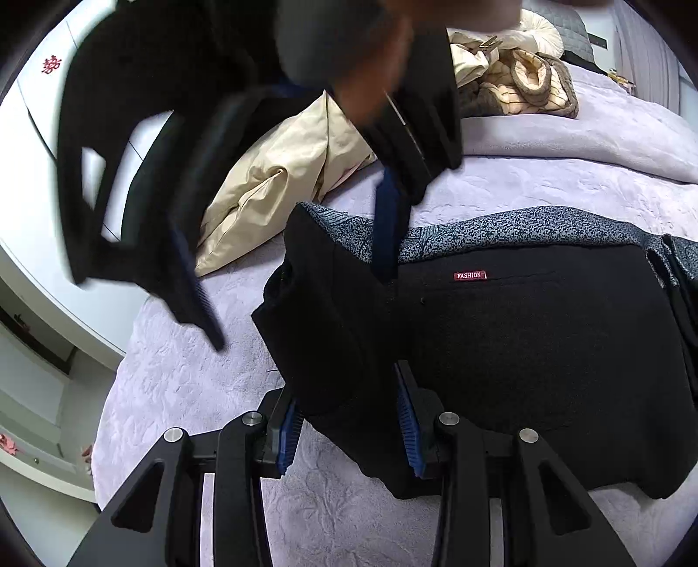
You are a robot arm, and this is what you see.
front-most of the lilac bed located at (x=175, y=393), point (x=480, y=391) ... Point (x=480, y=391)
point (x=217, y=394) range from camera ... 18.6 cm
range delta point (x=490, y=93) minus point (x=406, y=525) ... 18.0 cm
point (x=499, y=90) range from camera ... 28.1 cm
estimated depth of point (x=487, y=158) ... 25.7 cm
